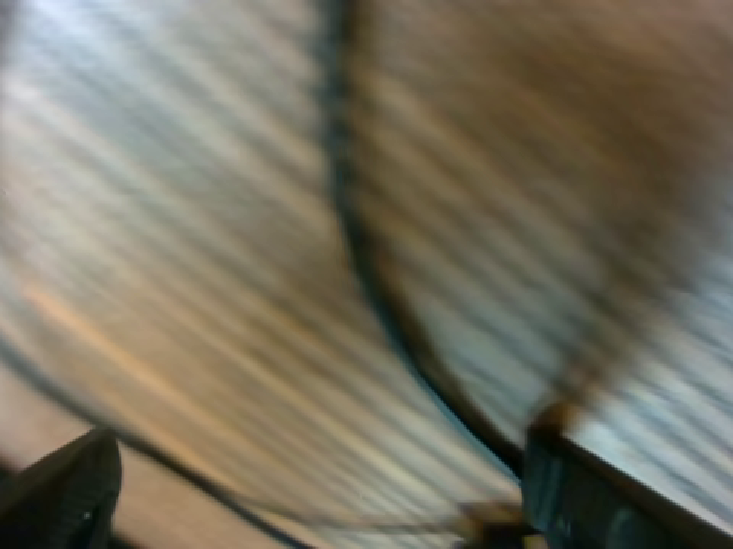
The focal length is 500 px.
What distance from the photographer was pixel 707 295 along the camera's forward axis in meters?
0.069

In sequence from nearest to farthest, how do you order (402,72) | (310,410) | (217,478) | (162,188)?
(402,72)
(162,188)
(310,410)
(217,478)

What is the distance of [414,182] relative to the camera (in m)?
0.072

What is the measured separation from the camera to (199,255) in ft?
0.305

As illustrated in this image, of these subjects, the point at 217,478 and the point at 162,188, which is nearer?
the point at 162,188

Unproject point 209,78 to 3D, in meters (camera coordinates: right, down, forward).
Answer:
(-0.023, -0.029, 0.072)

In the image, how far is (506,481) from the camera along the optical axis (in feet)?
0.337

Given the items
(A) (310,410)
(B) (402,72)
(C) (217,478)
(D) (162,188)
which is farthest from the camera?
(C) (217,478)

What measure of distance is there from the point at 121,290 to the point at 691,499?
0.118 meters

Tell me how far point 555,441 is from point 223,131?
0.255 feet

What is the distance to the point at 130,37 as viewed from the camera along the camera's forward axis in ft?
0.235

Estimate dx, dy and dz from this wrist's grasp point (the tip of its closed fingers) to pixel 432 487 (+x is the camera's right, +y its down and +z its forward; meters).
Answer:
(0.022, 0.013, 0.017)

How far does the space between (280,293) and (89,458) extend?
0.139ft

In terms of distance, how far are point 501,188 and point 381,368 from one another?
0.140 ft

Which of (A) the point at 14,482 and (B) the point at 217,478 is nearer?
(A) the point at 14,482

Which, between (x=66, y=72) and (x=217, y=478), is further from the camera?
(x=217, y=478)

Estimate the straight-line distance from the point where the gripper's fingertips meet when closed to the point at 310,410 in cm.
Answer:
1.7

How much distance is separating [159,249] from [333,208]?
40mm

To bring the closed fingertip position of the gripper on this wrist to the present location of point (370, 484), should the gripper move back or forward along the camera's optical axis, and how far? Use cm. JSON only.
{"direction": "forward", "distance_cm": 2.4}

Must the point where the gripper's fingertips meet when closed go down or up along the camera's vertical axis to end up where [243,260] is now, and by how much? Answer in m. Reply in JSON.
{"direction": "up", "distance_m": 0.037}

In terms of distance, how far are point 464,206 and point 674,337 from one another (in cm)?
3.5

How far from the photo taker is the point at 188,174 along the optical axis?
0.272 feet

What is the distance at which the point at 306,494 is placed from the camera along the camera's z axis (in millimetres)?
132

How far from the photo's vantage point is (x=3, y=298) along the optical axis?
125mm

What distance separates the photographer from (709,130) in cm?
5.8

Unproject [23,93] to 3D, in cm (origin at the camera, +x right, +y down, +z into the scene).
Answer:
(-6.2, -3.3, 8.4)

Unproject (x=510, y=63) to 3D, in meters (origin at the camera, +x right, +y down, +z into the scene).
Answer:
(0.017, -0.025, 0.059)
